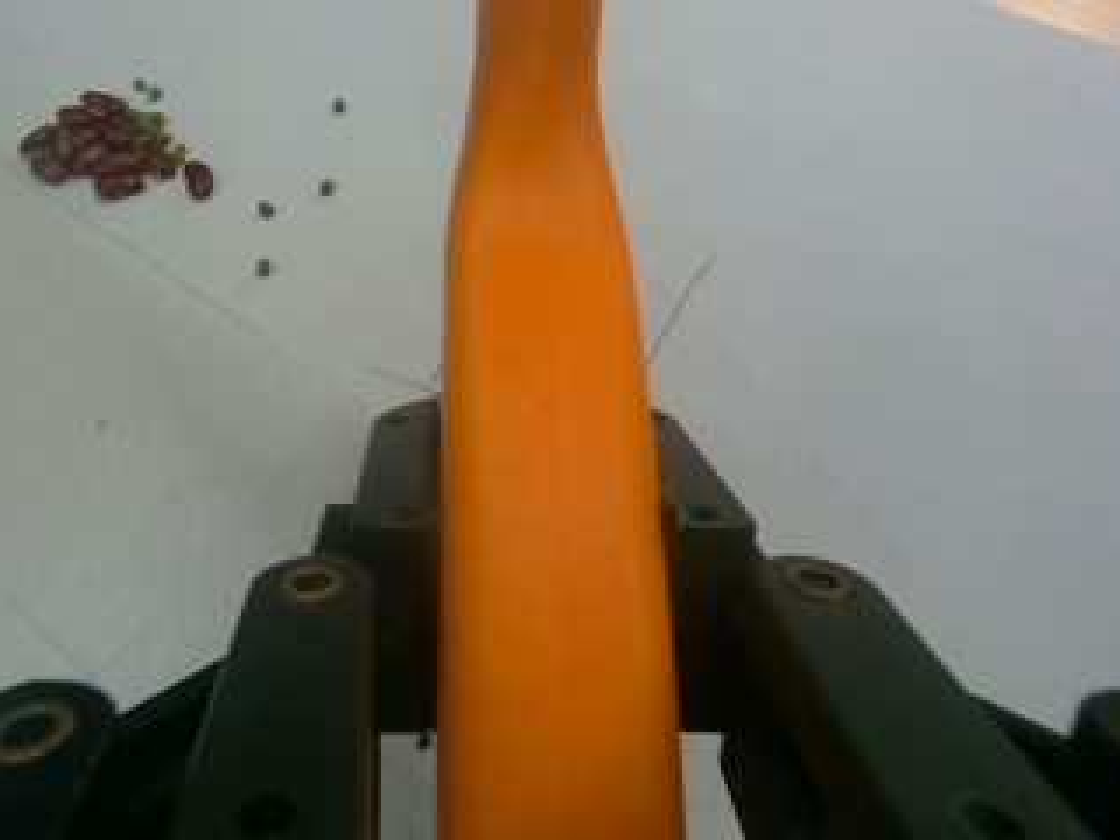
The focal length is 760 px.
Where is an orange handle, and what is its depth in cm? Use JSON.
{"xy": [558, 715], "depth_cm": 7.0}
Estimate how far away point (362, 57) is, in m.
0.28
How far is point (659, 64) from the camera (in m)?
0.28
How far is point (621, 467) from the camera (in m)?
0.08
